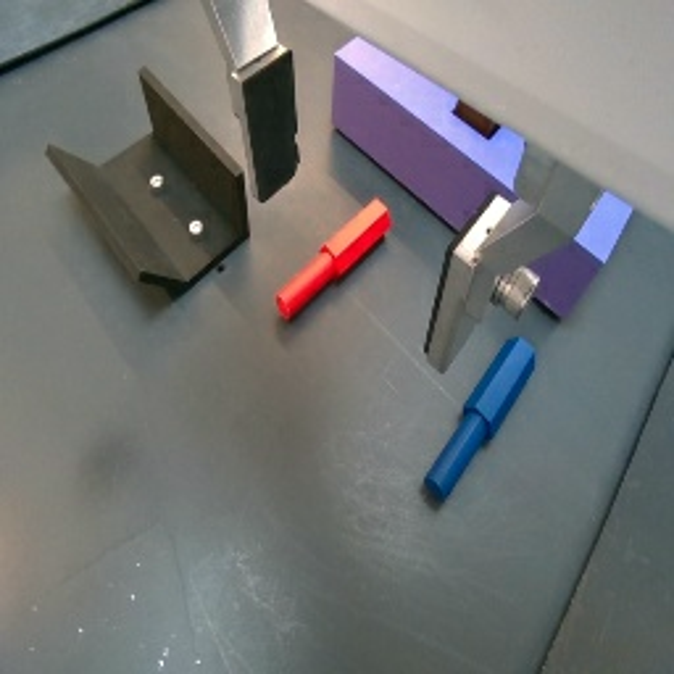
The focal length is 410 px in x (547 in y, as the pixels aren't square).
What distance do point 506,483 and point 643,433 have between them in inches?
3.73

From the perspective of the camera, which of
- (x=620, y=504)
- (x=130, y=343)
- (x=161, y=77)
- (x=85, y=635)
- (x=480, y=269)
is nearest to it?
(x=480, y=269)

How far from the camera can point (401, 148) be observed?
32.8cm

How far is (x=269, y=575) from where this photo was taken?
8.73 inches

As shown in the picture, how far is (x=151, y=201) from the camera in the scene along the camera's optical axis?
316 millimetres

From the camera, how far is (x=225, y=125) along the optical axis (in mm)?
368

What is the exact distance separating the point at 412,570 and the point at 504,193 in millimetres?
195

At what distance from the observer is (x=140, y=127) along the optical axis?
0.36 metres

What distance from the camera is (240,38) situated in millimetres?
136

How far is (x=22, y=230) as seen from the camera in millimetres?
306

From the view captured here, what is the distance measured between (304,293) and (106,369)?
13.4cm

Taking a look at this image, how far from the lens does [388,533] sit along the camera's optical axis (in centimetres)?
23.5

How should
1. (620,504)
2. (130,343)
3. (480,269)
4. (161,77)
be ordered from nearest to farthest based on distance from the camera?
(480,269) < (620,504) < (130,343) < (161,77)

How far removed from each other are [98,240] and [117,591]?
0.19 meters

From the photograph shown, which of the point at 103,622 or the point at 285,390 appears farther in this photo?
the point at 285,390

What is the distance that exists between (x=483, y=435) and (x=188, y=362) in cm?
19.0

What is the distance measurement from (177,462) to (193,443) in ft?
0.04

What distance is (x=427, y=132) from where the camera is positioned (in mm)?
304

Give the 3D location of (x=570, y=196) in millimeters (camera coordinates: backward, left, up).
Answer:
(-85, -50, 22)

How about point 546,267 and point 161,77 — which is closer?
point 546,267

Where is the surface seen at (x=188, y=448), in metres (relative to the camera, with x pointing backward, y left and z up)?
(-0.247, 0.085, -0.051)

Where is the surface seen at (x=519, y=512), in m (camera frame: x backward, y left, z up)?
(-0.244, -0.114, -0.079)

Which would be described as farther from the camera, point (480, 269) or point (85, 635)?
point (85, 635)
